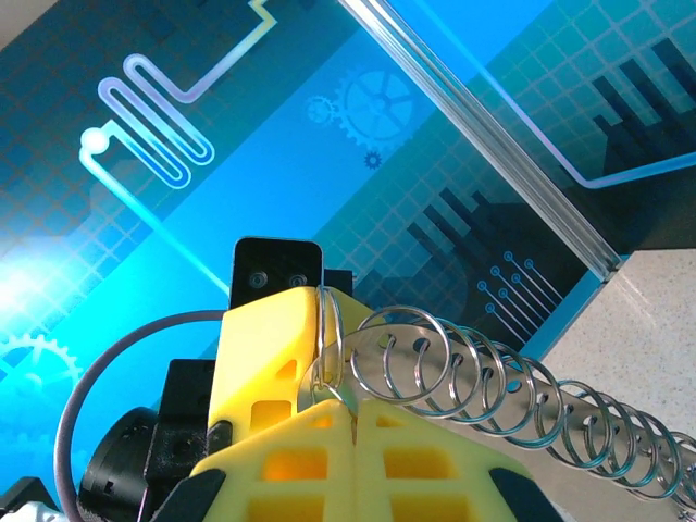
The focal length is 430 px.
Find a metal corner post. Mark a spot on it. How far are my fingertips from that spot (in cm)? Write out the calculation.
Where the fingertips would meet: pixel (355, 423), depth ≈ 9.3 cm
Metal corner post: pixel (492, 135), depth ≈ 74.4 cm
Forward = object depth − fingertip depth = 74.4 − 9.3 = 65.1 cm
Right of the fingertips ≈ 24.9 cm
Down from the fingertips ≈ -26.3 cm
Straight-line distance = √(forward² + right² + down²) = √(65.1² + 24.9² + (-26.3)²) = 74.5 cm
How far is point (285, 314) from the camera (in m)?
0.10
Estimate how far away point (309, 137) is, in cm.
71.8
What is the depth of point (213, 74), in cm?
68.8
